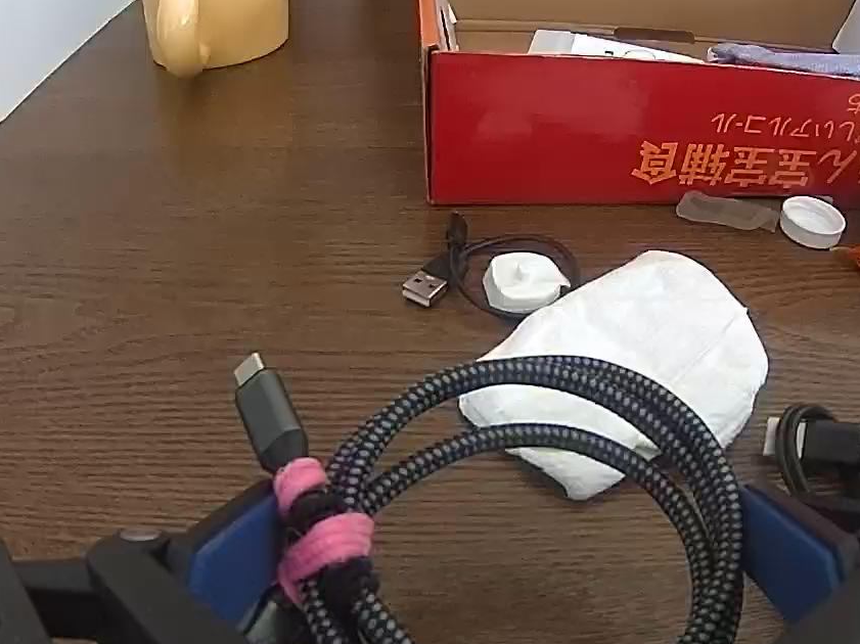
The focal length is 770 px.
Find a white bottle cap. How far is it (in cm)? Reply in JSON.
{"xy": [518, 283], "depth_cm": 27.1}
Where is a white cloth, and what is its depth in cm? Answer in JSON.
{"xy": [661, 316], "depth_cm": 25.7}
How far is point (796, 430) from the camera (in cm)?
21.7
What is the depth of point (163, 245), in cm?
29.3
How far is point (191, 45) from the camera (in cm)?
37.9
